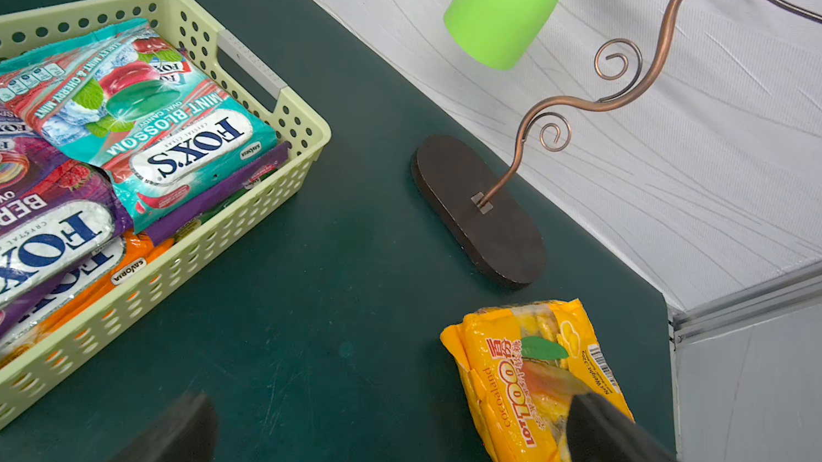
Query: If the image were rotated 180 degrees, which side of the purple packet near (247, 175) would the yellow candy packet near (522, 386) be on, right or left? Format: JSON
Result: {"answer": "left"}
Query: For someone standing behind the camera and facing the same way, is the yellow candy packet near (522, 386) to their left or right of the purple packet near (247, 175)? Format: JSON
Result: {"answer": "right"}
